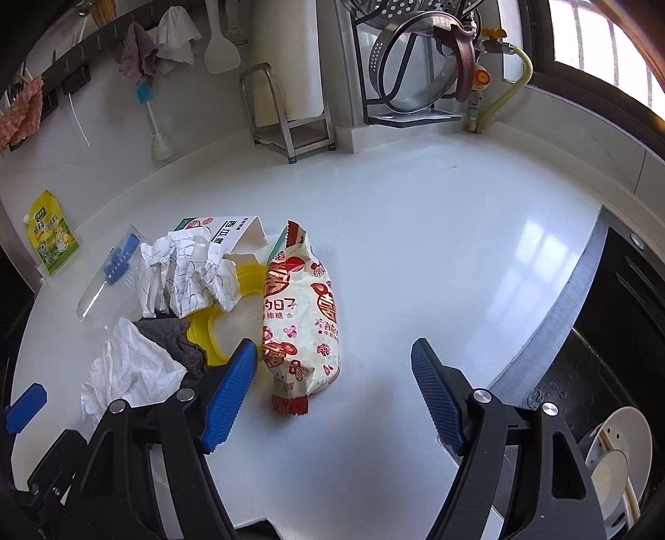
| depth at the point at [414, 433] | 10.8 cm |
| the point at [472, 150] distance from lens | 33.6 cm |
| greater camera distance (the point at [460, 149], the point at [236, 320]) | the point at [460, 149] |
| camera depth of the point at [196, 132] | 41.2 cm |
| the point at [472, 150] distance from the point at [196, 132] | 53.4 cm |
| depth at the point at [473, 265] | 17.6 cm |
